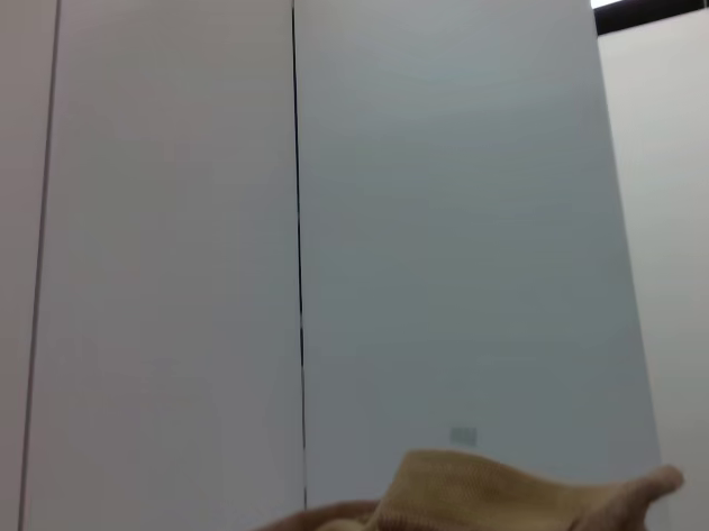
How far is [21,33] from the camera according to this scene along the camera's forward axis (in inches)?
22.20

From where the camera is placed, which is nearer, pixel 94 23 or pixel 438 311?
pixel 94 23

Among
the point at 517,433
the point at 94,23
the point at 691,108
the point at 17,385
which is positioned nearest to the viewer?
the point at 17,385

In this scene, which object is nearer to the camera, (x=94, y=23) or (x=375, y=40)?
(x=94, y=23)

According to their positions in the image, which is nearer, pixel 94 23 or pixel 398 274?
pixel 94 23

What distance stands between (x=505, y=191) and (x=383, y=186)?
0.523 ft

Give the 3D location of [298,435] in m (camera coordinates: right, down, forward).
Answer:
(-0.069, 0.208, 0.836)

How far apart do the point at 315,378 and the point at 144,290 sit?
0.290 metres

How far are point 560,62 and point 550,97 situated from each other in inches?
1.85

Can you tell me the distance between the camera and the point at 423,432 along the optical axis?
79.3 cm

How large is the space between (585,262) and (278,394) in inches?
15.23

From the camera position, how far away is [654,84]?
1581 mm

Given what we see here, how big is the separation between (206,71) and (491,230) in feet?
1.266

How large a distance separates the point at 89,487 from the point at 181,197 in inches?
11.98

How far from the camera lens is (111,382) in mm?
587

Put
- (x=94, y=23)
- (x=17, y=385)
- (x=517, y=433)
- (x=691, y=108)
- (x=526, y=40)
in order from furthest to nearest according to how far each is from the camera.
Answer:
(x=691, y=108) > (x=526, y=40) > (x=517, y=433) > (x=94, y=23) > (x=17, y=385)

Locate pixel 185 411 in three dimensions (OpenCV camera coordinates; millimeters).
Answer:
(-163, 142, 664)

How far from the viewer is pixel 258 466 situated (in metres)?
0.755

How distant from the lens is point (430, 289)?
0.838 metres

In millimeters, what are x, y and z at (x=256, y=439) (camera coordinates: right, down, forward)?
(-108, 194, 760)

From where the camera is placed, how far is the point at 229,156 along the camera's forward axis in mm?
816

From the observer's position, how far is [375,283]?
86.9 centimetres

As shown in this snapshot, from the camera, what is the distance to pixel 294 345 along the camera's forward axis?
34.23 inches
